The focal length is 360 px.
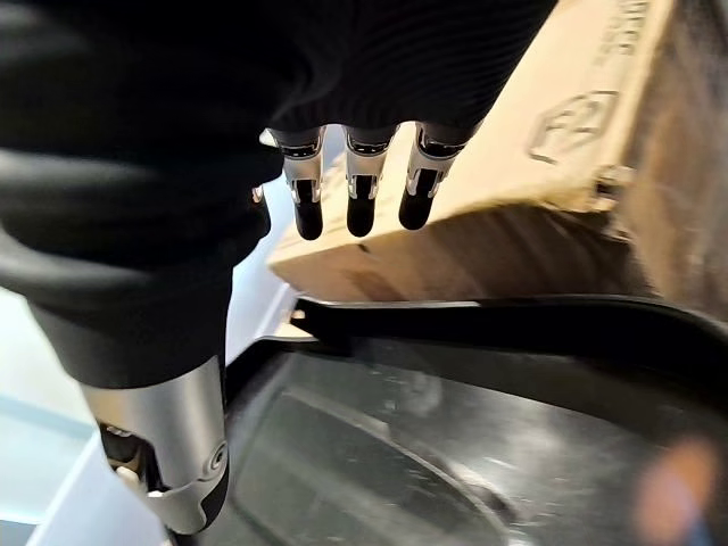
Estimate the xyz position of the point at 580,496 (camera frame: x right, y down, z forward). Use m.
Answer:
(0.064, 0.056, 0.098)

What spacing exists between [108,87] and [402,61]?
4.5cm

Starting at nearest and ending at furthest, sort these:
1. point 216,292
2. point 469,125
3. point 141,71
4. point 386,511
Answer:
1. point 141,71
2. point 216,292
3. point 469,125
4. point 386,511

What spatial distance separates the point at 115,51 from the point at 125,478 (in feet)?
0.234

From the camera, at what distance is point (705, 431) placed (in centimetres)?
8.8

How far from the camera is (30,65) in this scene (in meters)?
0.033

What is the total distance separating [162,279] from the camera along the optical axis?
0.161 ft

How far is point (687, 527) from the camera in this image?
3.19 inches

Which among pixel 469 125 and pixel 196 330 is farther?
pixel 469 125

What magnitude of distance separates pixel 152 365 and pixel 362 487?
10.9cm

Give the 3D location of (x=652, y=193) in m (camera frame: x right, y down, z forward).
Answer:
(0.085, -0.027, 0.099)

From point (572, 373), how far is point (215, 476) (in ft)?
0.351

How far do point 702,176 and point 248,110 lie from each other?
0.142 metres

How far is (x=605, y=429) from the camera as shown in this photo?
0.102 metres

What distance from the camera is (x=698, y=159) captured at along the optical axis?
111 millimetres

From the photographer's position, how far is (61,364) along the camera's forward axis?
2.18 inches

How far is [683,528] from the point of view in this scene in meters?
0.081

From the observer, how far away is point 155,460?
0.225ft

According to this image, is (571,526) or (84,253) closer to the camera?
(84,253)

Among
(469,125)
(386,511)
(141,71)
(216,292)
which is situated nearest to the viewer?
(141,71)

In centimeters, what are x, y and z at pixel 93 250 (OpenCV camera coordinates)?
(-3.2, -0.5, 4.5)

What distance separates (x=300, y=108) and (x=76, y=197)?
4.5 centimetres

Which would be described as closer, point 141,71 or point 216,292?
point 141,71
